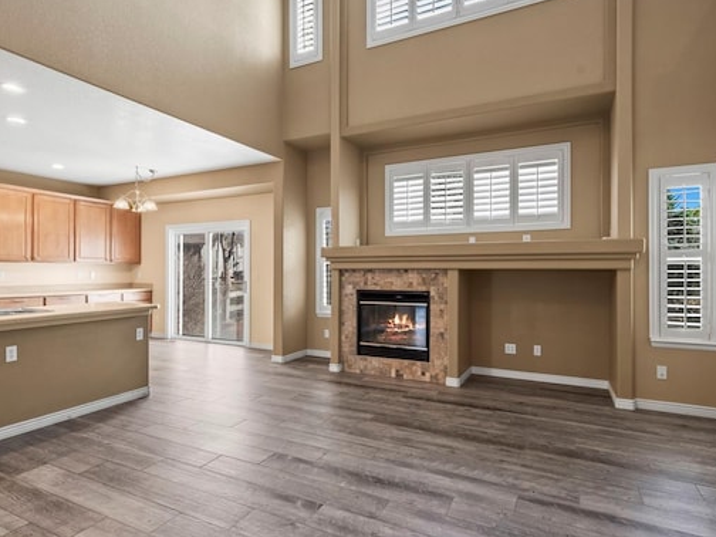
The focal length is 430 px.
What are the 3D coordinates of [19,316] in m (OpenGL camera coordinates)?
(-2.68, -0.38, -3.33)

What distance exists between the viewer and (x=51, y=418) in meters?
3.56

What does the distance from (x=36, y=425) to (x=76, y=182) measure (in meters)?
5.54

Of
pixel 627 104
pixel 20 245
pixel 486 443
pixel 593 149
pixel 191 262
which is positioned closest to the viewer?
pixel 486 443

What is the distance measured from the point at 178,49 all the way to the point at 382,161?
111 inches

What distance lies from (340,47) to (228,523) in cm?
532

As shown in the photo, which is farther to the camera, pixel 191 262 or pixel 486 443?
pixel 191 262

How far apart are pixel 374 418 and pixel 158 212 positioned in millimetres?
6235

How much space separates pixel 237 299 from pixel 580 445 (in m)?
5.48

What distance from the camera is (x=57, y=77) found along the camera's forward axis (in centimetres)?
330

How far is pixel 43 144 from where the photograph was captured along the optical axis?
5.15 m

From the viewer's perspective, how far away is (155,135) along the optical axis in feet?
15.7

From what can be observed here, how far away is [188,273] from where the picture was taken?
309 inches

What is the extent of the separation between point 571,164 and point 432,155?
5.28ft

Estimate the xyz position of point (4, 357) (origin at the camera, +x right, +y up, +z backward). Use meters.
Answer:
(-2.74, -0.69, -3.27)

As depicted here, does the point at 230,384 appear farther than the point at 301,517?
Yes

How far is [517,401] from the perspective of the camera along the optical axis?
436 cm

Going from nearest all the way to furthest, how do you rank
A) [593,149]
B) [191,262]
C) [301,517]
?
1. [301,517]
2. [593,149]
3. [191,262]

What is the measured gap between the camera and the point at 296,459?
2.96 metres

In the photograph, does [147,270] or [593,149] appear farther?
[147,270]

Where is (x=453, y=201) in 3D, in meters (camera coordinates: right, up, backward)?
(1.20, 0.85, -5.51)

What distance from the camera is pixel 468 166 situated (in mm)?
5419

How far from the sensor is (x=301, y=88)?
19.2 feet
